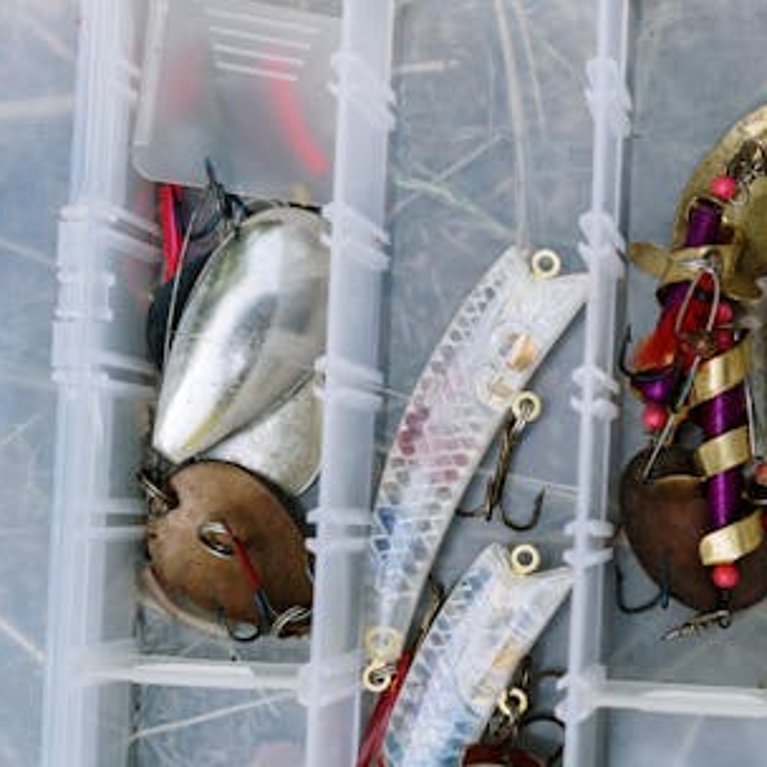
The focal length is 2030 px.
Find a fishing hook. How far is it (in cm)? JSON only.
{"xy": [505, 457], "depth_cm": 39.0}
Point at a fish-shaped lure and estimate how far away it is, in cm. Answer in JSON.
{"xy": [457, 430], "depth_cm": 38.9}
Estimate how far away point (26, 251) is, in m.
0.407
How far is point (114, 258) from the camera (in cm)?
38.7
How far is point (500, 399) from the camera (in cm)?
38.7
